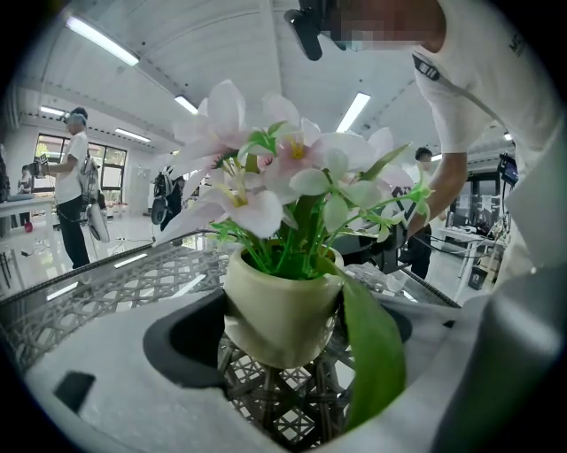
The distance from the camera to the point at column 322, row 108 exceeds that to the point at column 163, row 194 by 0.51 m.
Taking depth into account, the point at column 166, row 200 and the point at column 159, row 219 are 0.36 m apart.
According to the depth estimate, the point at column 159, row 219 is 1.76 m from the camera.
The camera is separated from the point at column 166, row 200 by 1.73 m.
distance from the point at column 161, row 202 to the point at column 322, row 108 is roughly 3.54 m
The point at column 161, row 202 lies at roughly 1.72 m from the camera.
